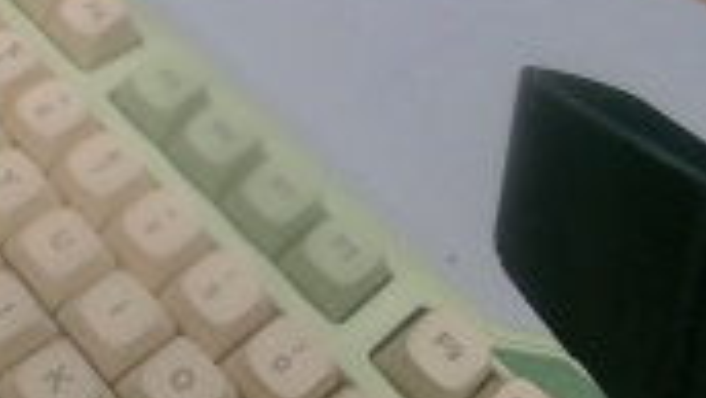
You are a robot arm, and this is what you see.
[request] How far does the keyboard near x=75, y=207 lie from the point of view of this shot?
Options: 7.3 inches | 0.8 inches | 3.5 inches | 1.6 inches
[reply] 7.3 inches
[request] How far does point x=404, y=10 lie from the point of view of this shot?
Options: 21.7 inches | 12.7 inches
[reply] 12.7 inches
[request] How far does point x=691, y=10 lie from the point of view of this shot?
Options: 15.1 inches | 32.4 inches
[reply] 15.1 inches
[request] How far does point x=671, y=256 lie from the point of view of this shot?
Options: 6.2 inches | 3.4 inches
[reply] 3.4 inches
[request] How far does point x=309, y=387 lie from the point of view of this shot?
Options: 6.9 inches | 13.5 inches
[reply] 6.9 inches
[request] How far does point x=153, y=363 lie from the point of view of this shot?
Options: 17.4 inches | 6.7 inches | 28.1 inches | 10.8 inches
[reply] 6.7 inches
